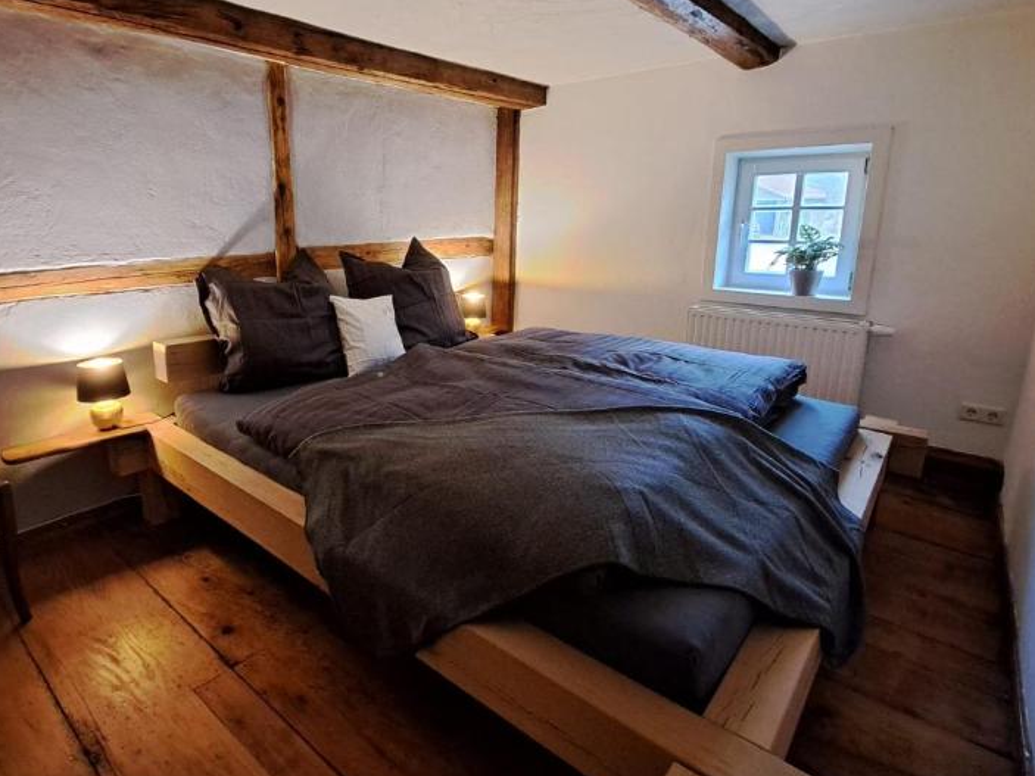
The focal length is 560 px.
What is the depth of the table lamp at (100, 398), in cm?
206.2
